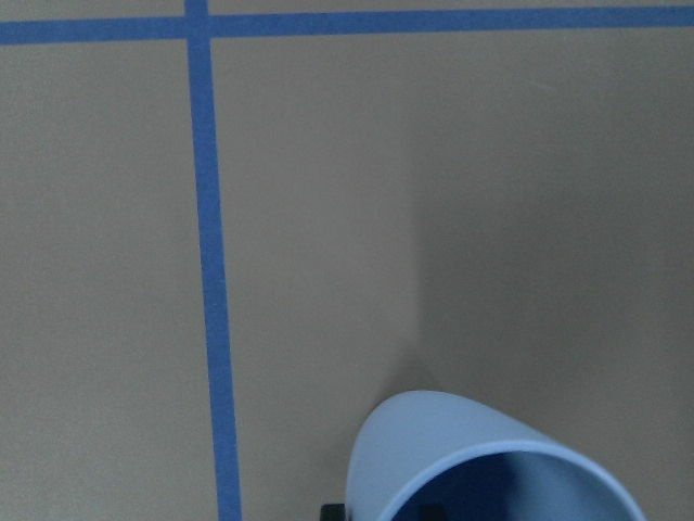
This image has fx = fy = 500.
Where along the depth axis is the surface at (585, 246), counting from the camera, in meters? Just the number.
0.236

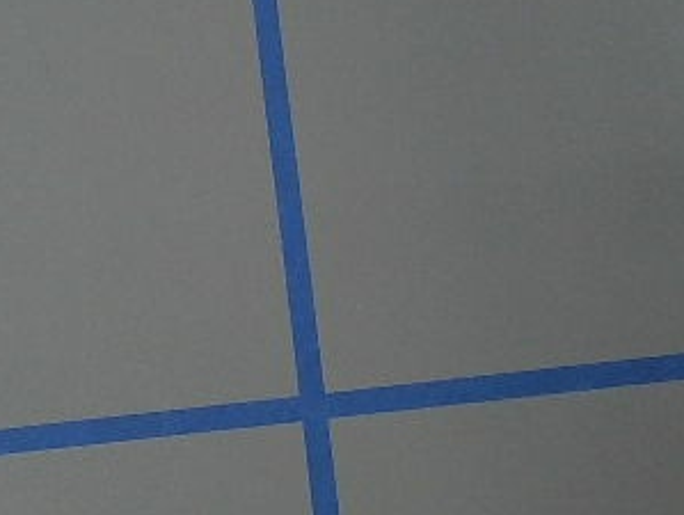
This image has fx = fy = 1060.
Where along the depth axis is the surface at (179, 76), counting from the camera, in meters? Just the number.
0.435

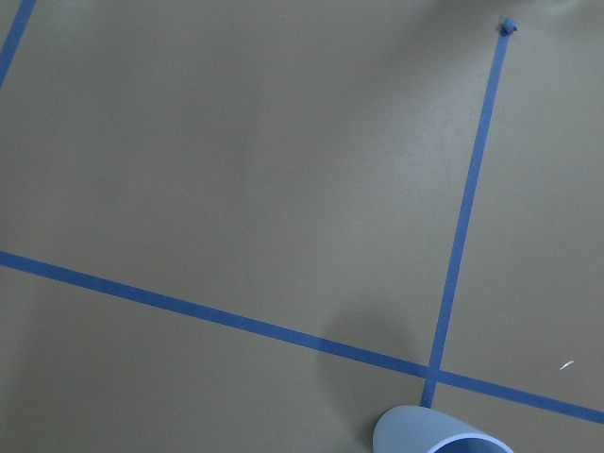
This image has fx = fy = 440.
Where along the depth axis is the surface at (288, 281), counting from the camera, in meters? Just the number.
0.355

